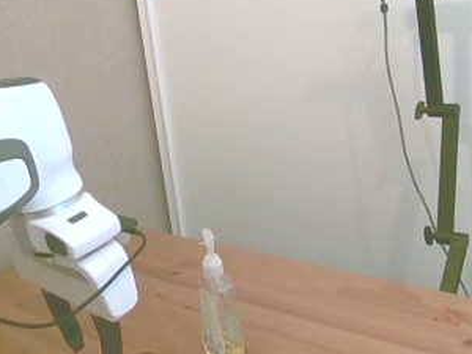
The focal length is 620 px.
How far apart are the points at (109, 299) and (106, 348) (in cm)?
10.0
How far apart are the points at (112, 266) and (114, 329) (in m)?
0.105
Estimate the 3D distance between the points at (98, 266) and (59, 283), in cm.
10.2
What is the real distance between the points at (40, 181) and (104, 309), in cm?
14.9
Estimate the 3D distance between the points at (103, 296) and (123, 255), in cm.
4.5
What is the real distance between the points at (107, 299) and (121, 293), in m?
0.017
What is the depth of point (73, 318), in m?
0.764
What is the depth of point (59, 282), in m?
0.698
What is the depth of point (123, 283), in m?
0.639
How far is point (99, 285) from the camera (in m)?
0.623
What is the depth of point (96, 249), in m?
0.634
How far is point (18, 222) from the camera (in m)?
0.648
